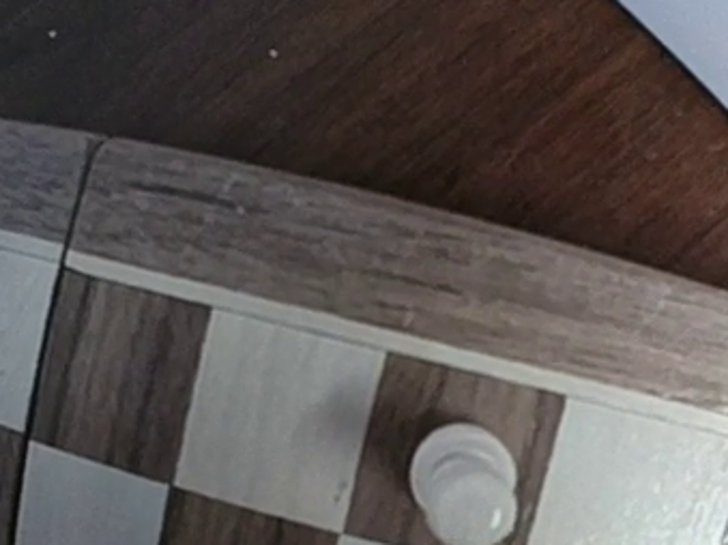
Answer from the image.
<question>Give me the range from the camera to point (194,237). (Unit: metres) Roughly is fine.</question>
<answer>0.12 m.</answer>
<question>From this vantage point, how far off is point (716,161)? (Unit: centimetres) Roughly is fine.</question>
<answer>14 cm.</answer>
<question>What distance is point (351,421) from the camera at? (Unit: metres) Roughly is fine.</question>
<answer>0.11 m.</answer>
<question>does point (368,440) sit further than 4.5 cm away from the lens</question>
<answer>Yes.</answer>
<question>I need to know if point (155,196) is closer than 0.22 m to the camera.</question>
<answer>Yes.</answer>
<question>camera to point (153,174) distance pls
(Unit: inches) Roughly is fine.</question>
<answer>5 in.</answer>
